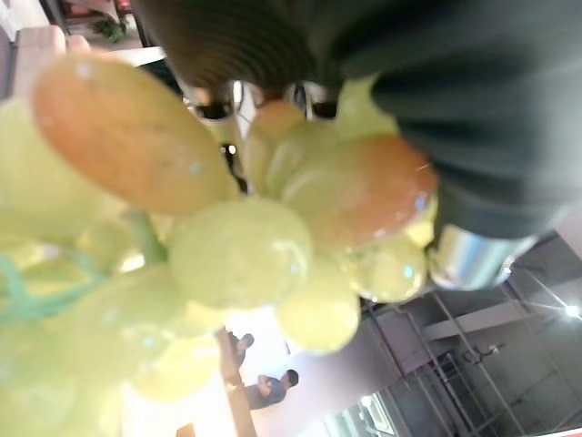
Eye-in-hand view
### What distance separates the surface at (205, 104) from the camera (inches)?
3.6 in

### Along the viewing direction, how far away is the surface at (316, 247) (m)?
0.074 m

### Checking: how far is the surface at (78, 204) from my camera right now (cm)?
6.7 cm

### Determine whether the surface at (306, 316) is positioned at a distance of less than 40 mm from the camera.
Nope

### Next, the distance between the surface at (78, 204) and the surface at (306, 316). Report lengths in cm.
6.3 cm

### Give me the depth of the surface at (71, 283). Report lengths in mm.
68 mm

